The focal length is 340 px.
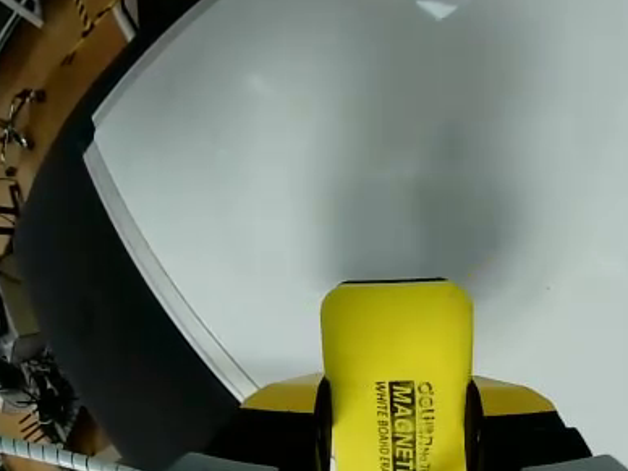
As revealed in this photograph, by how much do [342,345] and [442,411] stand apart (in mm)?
35

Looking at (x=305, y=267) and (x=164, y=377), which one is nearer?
(x=305, y=267)

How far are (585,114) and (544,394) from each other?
0.569 ft

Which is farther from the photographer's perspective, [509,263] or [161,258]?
[161,258]

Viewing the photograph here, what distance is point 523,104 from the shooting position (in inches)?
6.19

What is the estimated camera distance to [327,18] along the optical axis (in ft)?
0.611

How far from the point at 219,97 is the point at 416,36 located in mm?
127

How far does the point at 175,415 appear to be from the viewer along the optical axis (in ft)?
0.662

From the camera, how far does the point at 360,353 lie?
93 millimetres

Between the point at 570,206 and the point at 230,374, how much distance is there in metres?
0.222

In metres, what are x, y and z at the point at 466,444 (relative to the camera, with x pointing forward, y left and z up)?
(0.078, -0.040, -0.062)

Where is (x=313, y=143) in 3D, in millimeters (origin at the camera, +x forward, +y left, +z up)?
(184, 2, 50)

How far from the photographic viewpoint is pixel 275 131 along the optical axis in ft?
0.621

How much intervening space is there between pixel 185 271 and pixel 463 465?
17.8cm

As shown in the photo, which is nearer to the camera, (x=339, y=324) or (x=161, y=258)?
(x=339, y=324)

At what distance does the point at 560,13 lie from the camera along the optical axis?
150 mm

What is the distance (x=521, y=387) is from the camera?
0.076 meters

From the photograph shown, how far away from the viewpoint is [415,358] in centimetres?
8.9

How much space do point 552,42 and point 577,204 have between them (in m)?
0.109

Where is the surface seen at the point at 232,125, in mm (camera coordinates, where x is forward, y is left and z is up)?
(196, 52, 65)

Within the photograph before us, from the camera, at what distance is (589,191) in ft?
0.480
